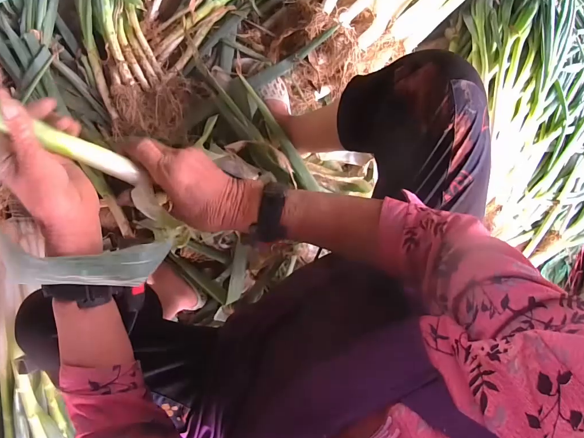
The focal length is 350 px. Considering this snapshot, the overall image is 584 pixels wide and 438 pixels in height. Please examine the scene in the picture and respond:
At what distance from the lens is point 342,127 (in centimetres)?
54.4

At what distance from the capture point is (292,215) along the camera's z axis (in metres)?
0.350

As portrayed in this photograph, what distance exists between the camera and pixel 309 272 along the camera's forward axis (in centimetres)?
49.0

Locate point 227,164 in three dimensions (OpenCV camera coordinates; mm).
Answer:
(-123, -104, 661)

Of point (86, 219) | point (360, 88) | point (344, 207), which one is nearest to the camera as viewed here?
point (86, 219)

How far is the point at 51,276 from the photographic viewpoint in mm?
223

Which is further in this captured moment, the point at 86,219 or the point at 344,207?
the point at 344,207

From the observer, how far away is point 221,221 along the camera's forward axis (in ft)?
1.141

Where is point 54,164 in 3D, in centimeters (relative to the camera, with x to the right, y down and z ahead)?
(-18.6, -4.3, 22.8)

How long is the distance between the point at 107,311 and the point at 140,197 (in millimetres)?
120

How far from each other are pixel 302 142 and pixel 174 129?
268 millimetres

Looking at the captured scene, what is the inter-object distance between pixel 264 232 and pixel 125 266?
0.149 meters

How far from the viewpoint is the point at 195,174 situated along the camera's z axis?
331mm

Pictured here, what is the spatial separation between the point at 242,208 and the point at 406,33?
0.611 metres

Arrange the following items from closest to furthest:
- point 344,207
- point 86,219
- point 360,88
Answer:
1. point 86,219
2. point 344,207
3. point 360,88

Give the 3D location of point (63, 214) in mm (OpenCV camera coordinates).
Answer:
(-177, -2, 231)

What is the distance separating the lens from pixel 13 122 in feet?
0.674

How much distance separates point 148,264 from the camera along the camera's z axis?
266 millimetres

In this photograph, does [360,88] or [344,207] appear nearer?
[344,207]

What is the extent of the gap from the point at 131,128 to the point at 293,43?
409 millimetres

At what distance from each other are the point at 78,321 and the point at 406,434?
27.5 cm

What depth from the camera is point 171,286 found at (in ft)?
2.207
